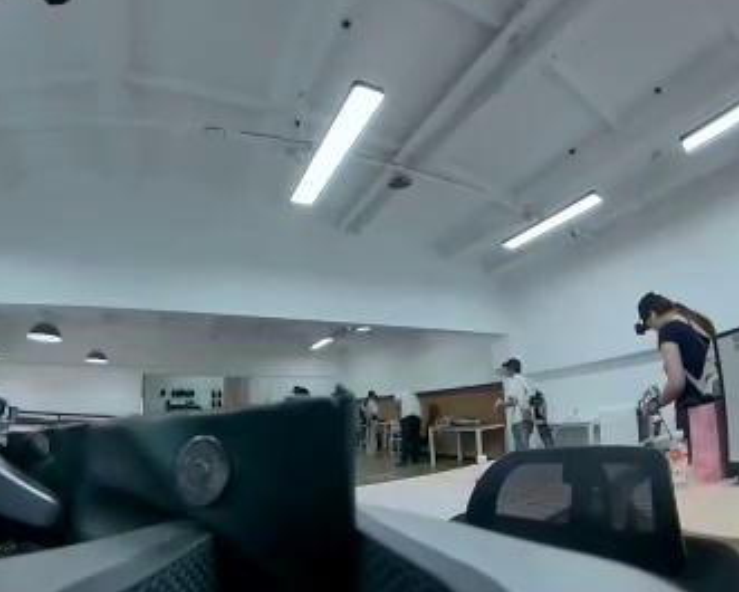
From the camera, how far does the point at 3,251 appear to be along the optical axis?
2290 millimetres

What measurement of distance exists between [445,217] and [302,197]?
247.6cm

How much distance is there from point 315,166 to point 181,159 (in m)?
1.811

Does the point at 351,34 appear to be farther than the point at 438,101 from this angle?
No

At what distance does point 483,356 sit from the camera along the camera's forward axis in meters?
6.163

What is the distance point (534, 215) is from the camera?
4407 mm

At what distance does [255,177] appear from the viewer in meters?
3.672

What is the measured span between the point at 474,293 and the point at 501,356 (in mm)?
1234

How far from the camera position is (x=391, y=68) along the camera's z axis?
106.23 inches

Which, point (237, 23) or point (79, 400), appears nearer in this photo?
point (237, 23)

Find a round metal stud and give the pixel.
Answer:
(202,470)

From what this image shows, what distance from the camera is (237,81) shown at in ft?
8.425

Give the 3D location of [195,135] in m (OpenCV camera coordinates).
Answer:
(-1.656, -1.675, 2.939)

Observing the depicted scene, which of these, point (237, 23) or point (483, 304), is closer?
point (237, 23)

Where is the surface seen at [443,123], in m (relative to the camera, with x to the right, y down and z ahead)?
(0.760, -1.653, 3.209)

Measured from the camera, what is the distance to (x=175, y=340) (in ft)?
16.694

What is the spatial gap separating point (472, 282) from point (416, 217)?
5.408 ft

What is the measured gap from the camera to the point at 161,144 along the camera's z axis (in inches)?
115.20
